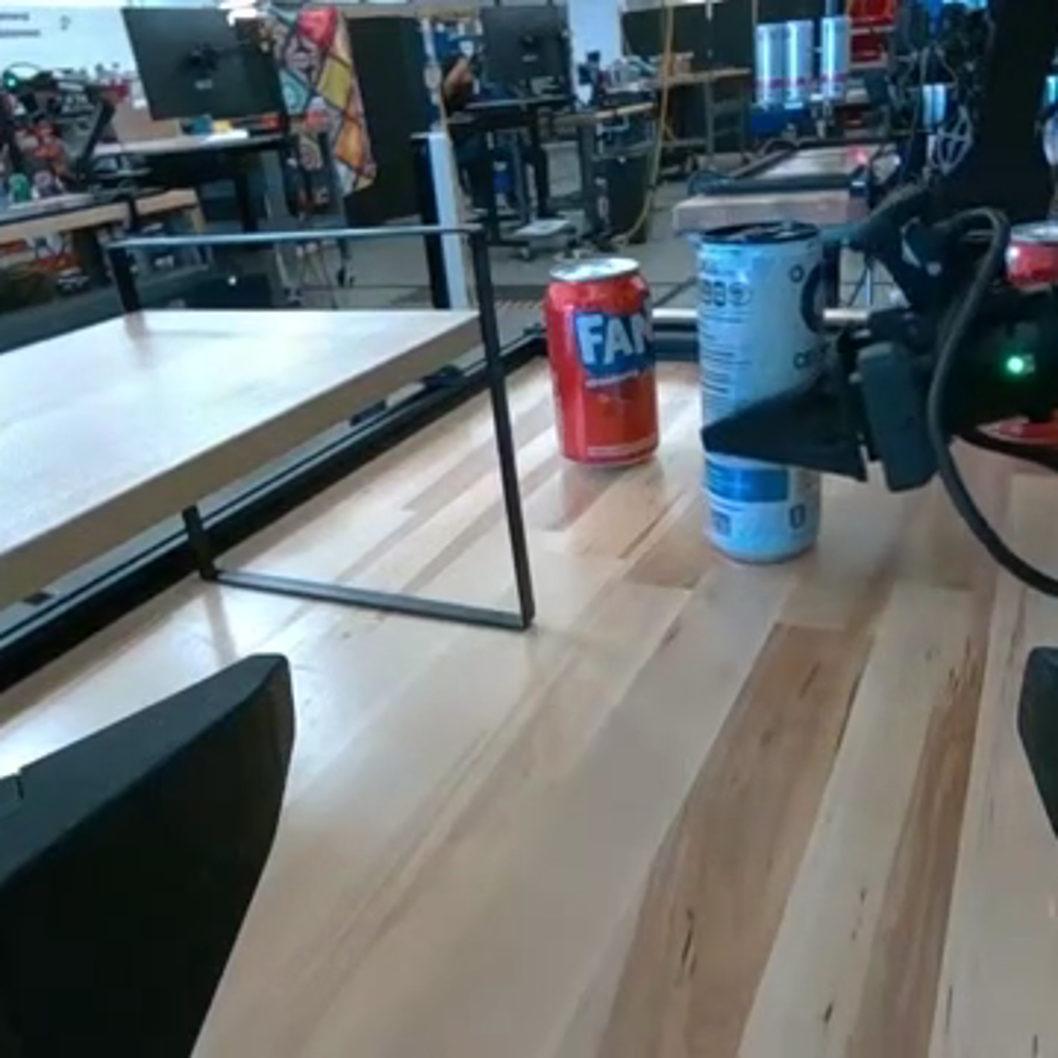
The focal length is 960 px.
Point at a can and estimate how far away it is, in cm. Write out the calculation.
Pixel: (759, 383)
Edge pixels: (758, 228), (771, 563)
Apparent span = sqrt((771 - 758)**2 + (563 - 228)**2) = 335 px
Actual span ~ 16.2 cm
Depth = focal length * actual span / apparent span = 960 * 16.2 / 335 = 46.4 cm
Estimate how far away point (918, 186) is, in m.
0.41
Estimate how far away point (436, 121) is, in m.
4.04
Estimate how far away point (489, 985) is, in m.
0.27
